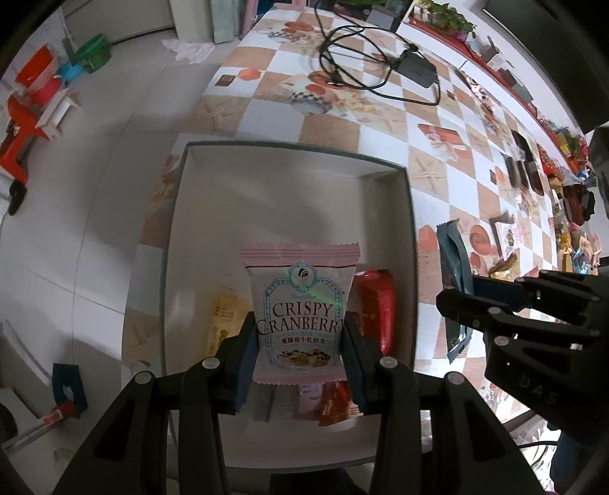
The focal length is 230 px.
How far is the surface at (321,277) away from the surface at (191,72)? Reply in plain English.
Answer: Roughly 133.2 centimetres.
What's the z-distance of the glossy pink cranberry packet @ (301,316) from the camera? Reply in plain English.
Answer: About 10.9 centimetres from the camera.
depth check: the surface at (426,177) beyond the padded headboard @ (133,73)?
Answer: I'd need a view that shows the padded headboard, and this one doesn't.
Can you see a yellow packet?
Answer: Yes.
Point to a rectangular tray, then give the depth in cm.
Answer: (407,213), 20.4 centimetres
